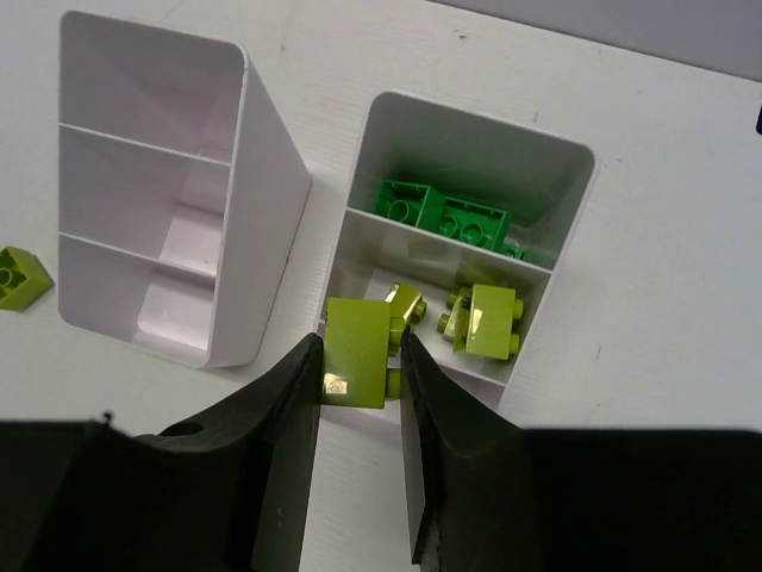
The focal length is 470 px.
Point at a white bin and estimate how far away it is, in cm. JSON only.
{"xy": [186, 181], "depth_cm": 26.3}
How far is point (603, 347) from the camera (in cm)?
29.6
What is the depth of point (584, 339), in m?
0.30
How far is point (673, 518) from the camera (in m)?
0.03
